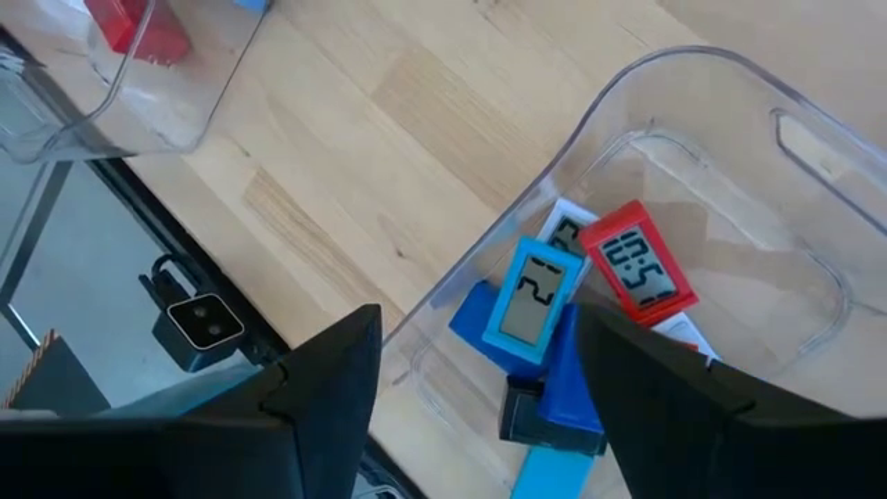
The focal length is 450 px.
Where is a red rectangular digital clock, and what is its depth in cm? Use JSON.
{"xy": [620, 240], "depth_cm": 22.6}
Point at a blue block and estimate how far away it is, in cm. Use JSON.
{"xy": [469, 320], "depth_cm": 27.5}
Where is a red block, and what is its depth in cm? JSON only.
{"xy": [164, 46], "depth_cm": 27.6}
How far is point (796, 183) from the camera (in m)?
0.226
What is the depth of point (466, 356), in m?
0.301
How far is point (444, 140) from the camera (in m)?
0.286
